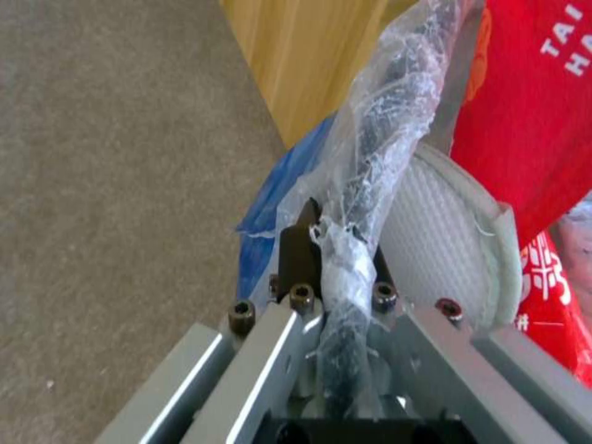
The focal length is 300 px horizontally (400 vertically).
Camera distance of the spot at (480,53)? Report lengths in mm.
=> 104mm
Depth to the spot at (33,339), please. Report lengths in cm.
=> 31.3cm
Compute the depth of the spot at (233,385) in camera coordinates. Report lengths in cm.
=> 6.8cm
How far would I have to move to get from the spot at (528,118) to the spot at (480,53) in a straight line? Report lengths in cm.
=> 2.3cm
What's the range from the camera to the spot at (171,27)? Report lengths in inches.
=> 21.6in
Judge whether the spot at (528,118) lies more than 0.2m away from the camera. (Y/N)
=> N
